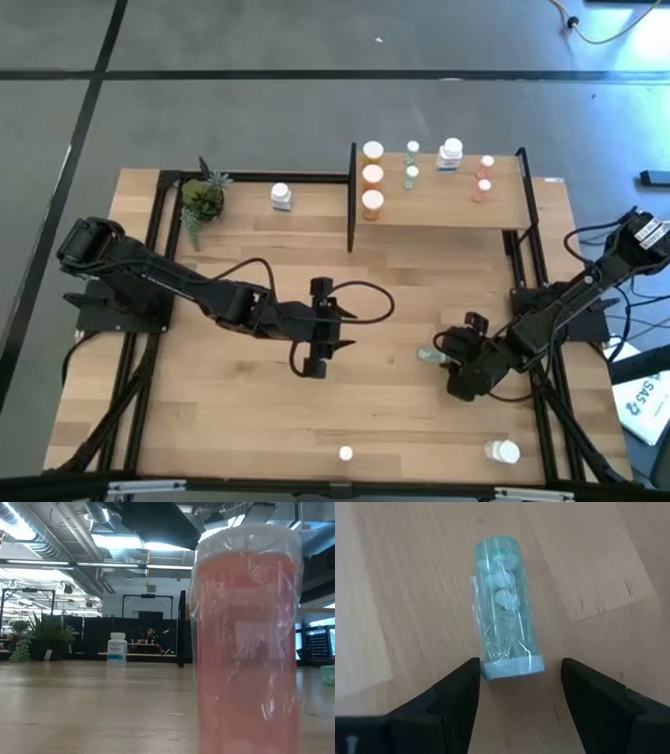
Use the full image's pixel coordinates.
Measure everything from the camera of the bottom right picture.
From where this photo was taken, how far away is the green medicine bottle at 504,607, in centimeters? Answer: The depth is 10.4 centimeters.
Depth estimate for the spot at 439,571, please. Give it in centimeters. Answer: It's about 12.3 centimeters away.
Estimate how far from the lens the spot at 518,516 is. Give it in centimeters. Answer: Looks like 12.4 centimeters.
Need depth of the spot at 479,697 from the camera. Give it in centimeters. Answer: Roughly 11.2 centimeters from the viewpoint.
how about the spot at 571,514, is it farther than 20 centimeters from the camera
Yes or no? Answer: no
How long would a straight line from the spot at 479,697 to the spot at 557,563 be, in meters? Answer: That's roughly 0.079 meters.
